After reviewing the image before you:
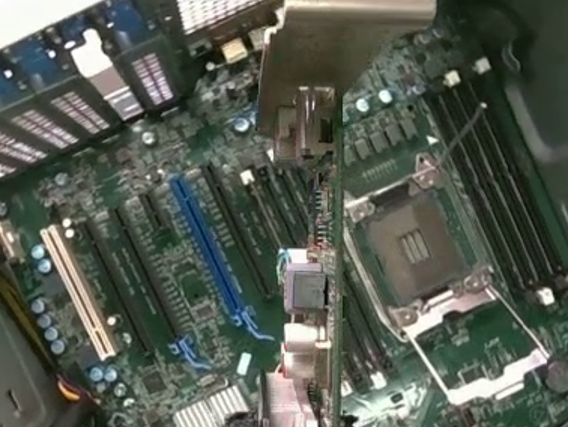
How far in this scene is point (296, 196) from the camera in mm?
366

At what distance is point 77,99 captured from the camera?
284 millimetres

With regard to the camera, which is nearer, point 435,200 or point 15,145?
point 15,145

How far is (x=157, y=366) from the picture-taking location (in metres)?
0.35

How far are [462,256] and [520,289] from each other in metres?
0.04

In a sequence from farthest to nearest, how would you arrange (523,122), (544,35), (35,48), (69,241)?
(523,122) > (69,241) > (544,35) > (35,48)

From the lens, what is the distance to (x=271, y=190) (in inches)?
14.32

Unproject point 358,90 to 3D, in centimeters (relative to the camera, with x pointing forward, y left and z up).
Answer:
(37.5, -4.5, 7.5)

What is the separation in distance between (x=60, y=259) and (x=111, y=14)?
15.8 cm

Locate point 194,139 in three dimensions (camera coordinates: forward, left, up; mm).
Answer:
(366, 55, 45)

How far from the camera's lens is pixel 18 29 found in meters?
0.21

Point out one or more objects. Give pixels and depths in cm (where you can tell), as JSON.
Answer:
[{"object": "metal bracket", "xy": [344, 41]}, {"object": "cpu socket", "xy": [418, 250], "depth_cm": 37.1}, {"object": "gpu", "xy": [308, 272]}, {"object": "motherboard", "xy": [154, 272], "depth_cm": 35.8}]

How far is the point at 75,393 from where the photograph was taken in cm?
31.6

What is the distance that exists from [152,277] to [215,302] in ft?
0.14

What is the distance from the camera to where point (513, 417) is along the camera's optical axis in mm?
372

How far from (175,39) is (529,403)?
12.08 inches

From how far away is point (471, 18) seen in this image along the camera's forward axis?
38.1 centimetres

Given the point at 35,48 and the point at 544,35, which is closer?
the point at 35,48
